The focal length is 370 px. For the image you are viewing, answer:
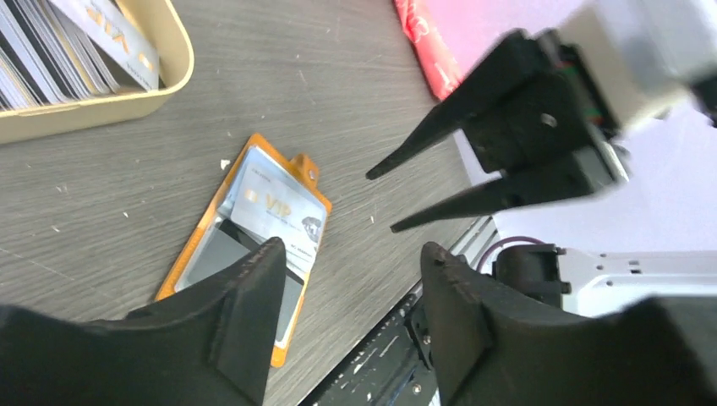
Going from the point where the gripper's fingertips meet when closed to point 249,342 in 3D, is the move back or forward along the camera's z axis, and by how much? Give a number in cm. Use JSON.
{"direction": "back", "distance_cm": 5.4}

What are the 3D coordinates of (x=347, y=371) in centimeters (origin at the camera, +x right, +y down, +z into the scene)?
(-1.0, 14.7, 32.2)

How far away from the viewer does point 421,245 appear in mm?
484

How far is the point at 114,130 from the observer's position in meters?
0.226

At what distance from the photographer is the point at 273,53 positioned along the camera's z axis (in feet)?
1.181

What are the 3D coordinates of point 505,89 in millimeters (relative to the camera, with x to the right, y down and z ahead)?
(71, -56, 175)

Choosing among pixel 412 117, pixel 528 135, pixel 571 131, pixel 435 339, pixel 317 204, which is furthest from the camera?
pixel 412 117

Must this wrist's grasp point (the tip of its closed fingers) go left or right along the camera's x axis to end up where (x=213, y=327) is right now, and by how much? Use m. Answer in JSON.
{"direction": "left", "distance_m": 0.026}

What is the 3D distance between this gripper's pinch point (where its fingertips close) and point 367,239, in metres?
0.248

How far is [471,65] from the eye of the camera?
67.7 centimetres

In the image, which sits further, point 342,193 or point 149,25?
point 342,193

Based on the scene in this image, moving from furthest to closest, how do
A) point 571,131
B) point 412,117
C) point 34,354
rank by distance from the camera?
point 412,117, point 571,131, point 34,354

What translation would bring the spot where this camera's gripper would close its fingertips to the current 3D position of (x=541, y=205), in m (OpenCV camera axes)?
(0.096, -0.018, 0.036)

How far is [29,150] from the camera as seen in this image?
0.190m

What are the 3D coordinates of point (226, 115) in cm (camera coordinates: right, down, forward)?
(-10.7, -7.3, 29.5)

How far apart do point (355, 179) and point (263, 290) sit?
306 millimetres

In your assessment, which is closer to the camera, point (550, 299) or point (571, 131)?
point (571, 131)

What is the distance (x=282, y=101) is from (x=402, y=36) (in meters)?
0.365

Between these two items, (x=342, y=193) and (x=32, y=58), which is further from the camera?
(x=342, y=193)

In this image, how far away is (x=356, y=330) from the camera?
0.346 metres

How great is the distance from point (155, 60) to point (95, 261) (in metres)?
0.132

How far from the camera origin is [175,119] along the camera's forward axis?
10.21 inches

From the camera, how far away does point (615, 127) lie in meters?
0.163

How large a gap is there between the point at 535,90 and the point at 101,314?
9.93 inches

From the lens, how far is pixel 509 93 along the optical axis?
180 mm

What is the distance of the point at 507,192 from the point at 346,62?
33.1 centimetres

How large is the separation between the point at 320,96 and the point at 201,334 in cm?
36.2
